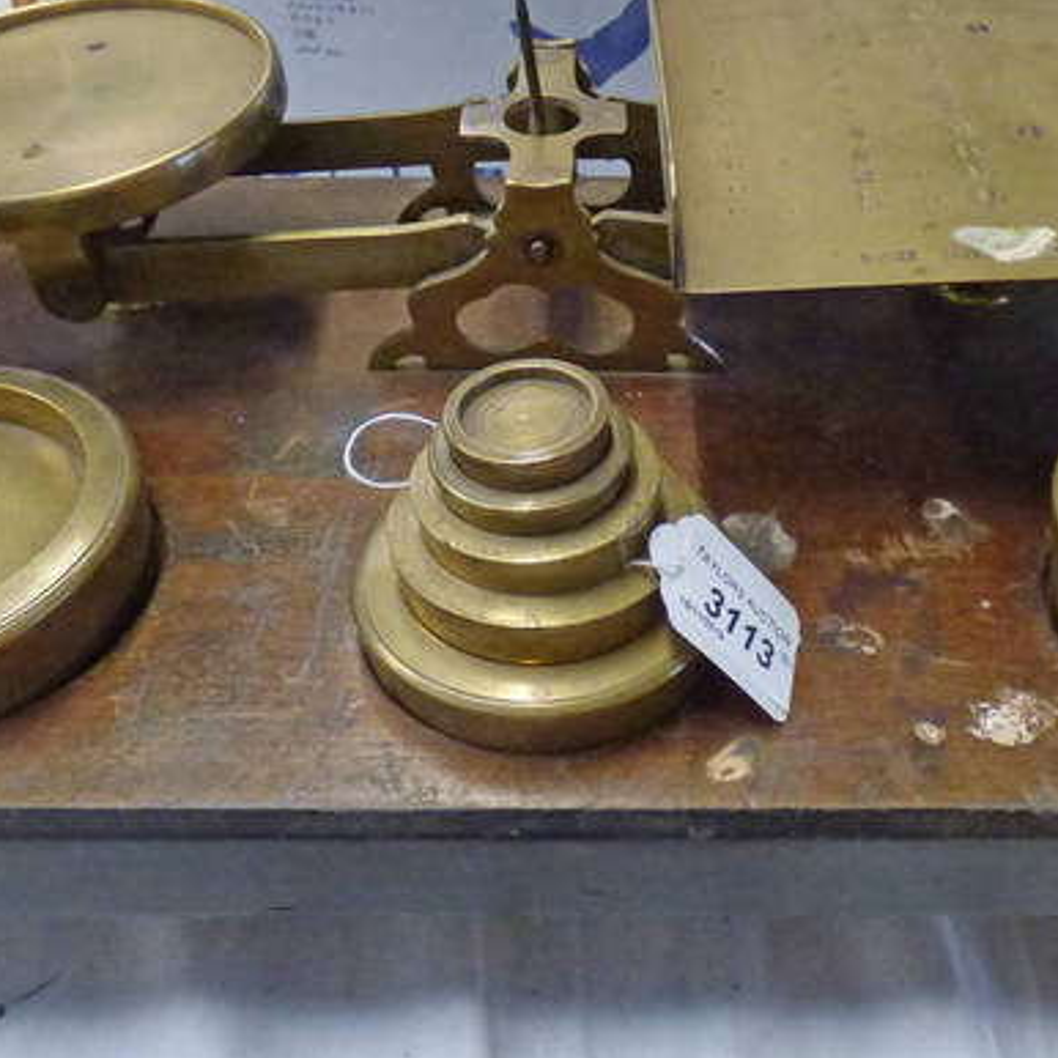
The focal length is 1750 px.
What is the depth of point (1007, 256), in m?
0.341
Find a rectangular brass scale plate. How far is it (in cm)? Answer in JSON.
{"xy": [1056, 121], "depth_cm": 38.3}
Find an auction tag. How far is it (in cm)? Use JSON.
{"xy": [727, 609], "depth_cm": 32.5}
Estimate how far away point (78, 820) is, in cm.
32.8
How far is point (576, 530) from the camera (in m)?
0.321
